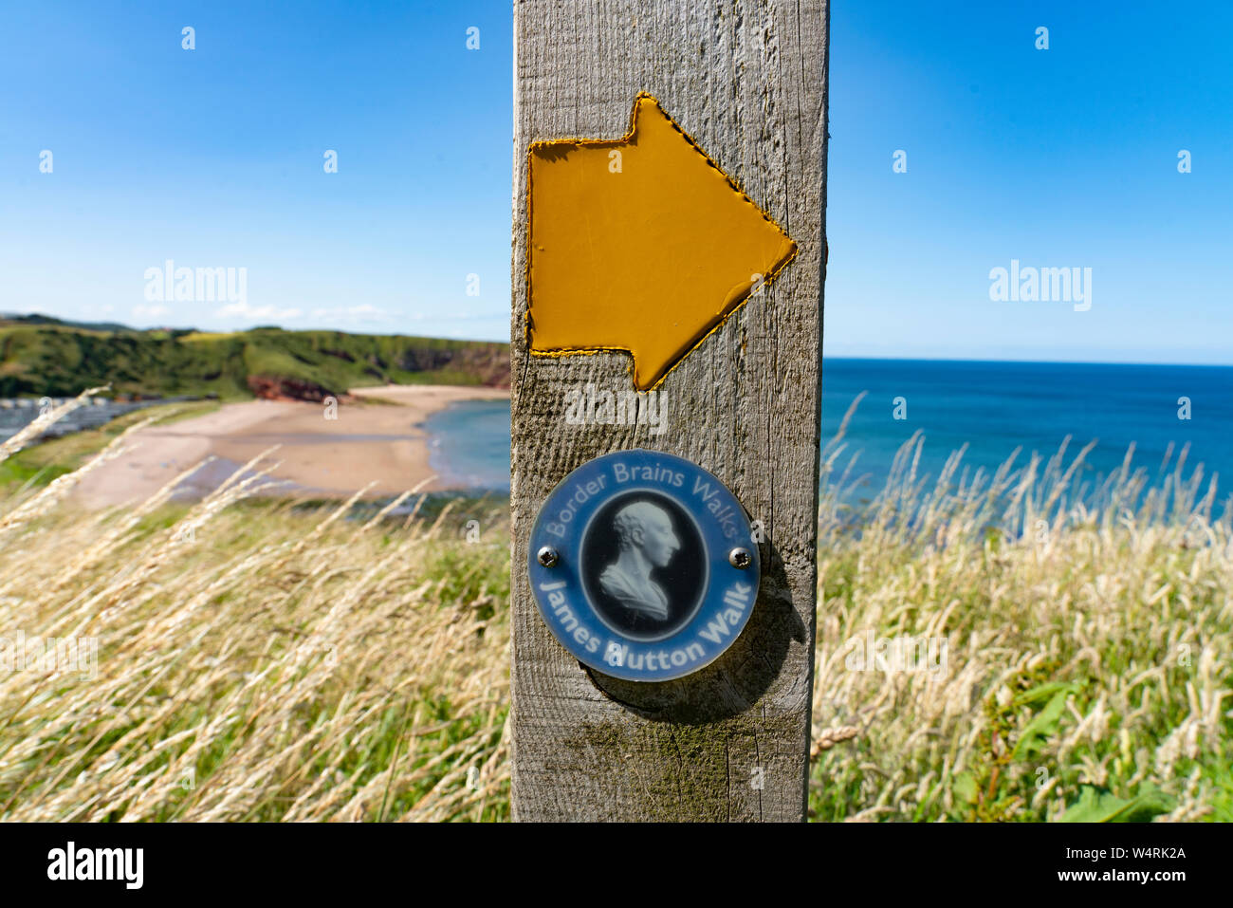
Find the distance between the yellow arrow marker seen at (640, 245) and pixel (800, 622). Report lengths in centimetres. 16.2 cm.
Range to the yellow arrow marker seen at (640, 245)? Report lengths in centimetres. 30.2 cm.
Camera-to-circular metal plaque seen at (642, 565) range? Report lengths in centimetres. 31.3 cm.
